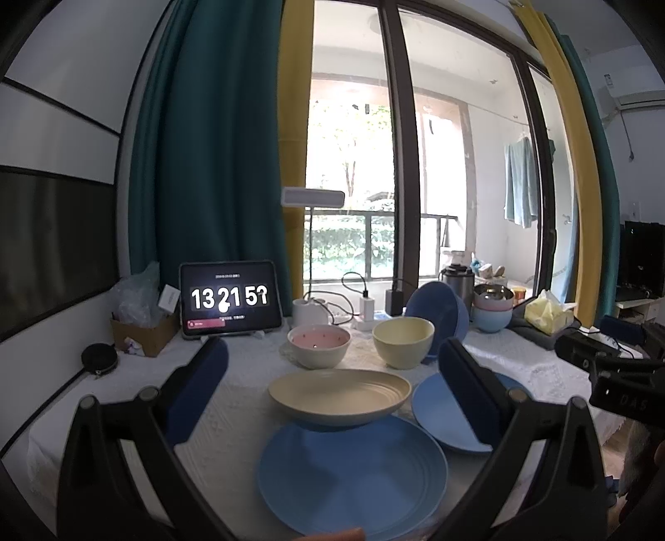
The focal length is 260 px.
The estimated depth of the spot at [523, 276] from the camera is 207 centimetres.
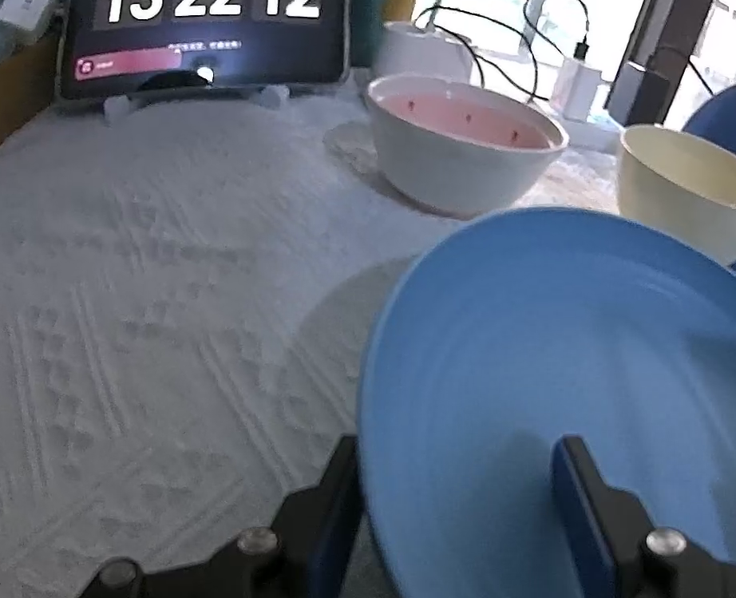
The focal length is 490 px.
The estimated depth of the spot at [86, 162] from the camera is 27 centimetres.
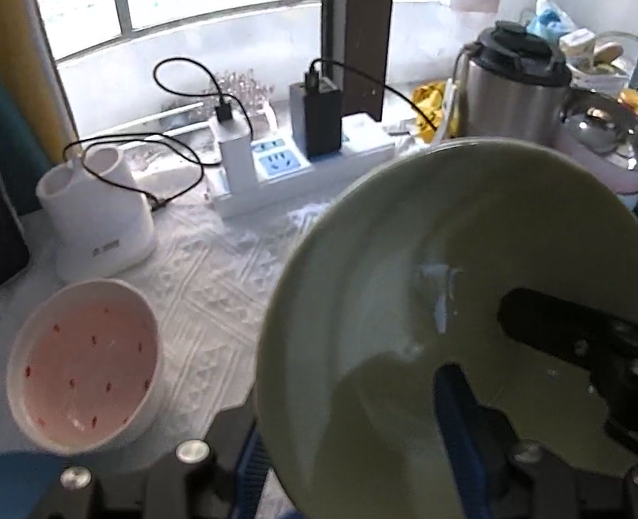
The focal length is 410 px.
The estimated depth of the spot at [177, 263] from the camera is 33 centimetres.
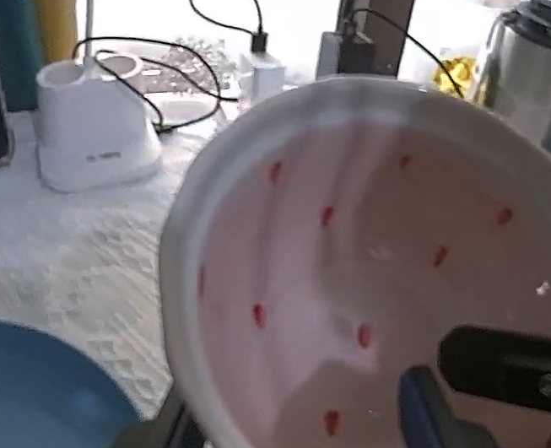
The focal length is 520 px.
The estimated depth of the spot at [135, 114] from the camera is 41 centimetres.
